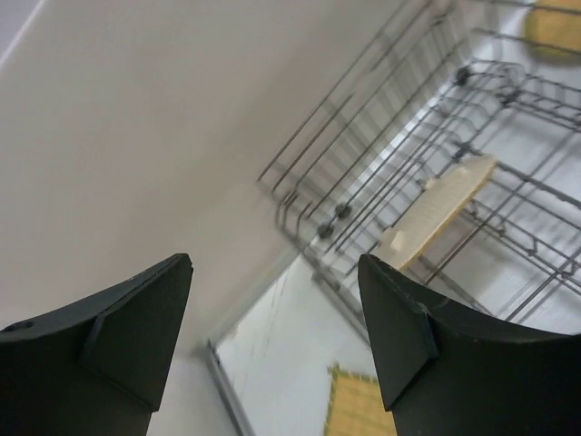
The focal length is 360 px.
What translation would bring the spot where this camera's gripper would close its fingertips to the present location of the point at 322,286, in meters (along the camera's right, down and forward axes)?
(0.063, 0.104, 0.523)

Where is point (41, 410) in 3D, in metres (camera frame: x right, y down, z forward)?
(-0.044, 0.033, 0.062)

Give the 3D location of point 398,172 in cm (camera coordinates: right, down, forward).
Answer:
(19.3, -9.2, 64.4)

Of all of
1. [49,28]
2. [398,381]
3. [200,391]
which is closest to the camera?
[398,381]

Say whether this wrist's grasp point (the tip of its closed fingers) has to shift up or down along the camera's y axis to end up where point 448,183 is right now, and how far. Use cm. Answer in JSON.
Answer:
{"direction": "up", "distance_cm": 6.5}

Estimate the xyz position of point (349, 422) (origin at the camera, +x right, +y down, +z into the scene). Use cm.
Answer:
(8.9, 31.0, 54.7)

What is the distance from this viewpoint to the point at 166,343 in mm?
119

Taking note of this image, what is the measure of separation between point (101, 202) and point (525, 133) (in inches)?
25.79

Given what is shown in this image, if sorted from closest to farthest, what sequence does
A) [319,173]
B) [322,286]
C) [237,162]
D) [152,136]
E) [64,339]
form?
[64,339], [152,136], [237,162], [319,173], [322,286]

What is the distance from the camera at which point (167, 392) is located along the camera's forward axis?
0.678m

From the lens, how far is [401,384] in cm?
9.7

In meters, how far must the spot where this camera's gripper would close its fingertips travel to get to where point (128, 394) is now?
0.075

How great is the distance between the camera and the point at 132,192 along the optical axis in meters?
0.505

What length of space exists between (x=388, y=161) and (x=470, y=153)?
0.139m

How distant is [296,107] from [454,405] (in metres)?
0.531

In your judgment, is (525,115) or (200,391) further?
(200,391)

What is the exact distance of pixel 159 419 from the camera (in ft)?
2.023

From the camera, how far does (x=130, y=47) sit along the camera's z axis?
0.400 metres

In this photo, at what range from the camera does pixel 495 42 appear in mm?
637

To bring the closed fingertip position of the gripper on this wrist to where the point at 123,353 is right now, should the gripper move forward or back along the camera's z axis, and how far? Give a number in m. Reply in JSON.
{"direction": "back", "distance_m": 0.062}

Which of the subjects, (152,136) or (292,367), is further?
(292,367)

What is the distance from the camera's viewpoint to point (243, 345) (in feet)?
2.385

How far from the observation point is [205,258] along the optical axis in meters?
0.650

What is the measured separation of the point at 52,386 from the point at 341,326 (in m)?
0.593

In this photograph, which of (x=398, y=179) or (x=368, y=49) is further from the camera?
(x=398, y=179)

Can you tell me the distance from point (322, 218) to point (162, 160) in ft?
1.031

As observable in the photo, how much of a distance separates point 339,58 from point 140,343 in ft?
1.778
